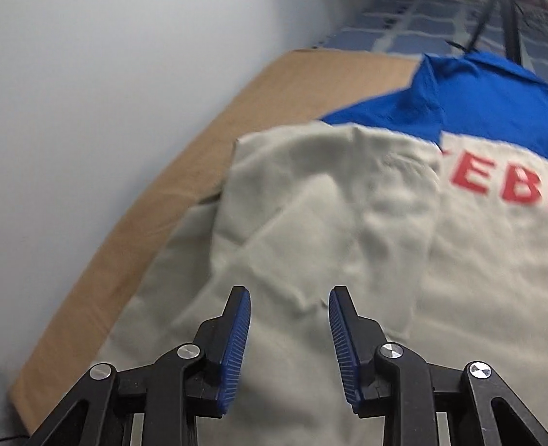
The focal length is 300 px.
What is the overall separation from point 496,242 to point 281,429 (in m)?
0.233

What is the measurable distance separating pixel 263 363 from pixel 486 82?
0.452 meters

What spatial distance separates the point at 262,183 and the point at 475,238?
206 mm

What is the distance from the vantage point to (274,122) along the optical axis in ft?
1.292

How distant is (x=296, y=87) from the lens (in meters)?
0.438

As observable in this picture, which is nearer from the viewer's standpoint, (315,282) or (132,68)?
(315,282)

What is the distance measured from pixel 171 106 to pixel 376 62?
1.112 ft

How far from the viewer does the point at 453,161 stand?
0.272 m

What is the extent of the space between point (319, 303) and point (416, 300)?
2.95 inches

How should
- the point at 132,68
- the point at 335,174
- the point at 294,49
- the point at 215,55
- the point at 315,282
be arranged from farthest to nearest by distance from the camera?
the point at 294,49, the point at 215,55, the point at 132,68, the point at 335,174, the point at 315,282

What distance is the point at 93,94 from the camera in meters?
0.291

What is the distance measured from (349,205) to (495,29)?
2.403 ft

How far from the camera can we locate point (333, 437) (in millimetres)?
165

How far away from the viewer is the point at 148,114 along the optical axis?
0.365 metres

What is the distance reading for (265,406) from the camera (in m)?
0.189

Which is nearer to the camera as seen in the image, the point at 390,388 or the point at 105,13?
the point at 390,388

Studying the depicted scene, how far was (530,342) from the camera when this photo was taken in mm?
155

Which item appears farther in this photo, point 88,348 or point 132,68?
point 132,68

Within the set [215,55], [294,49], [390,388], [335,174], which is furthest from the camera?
[294,49]

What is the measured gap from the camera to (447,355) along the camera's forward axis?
17.8 cm

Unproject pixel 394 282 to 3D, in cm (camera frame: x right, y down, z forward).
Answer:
(9.1, 4.5, 21.2)

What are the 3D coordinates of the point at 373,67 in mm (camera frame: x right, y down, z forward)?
(160, -254, 427)

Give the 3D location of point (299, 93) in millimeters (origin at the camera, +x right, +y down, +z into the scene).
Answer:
(36, -195, 425)
